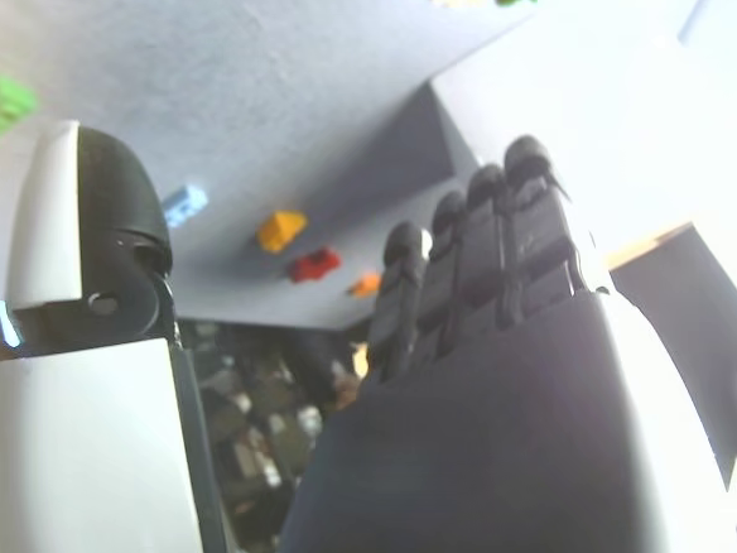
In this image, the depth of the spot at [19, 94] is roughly 19cm.
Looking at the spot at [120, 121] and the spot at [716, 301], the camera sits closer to the spot at [120, 121].
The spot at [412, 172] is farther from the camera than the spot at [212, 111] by 16cm.
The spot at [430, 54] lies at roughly 27cm from the camera.
